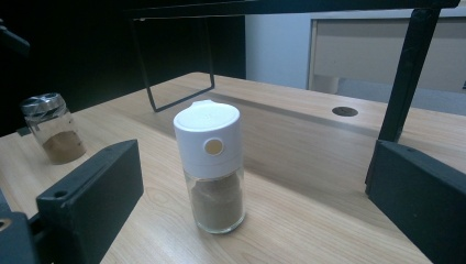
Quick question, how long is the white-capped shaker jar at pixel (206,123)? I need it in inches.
6.7 in
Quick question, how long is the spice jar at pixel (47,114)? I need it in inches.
5.5 in
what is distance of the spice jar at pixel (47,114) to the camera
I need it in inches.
18.1 in
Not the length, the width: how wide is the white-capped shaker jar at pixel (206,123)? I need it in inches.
2.7 in
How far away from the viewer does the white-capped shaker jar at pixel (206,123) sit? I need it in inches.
10.0 in
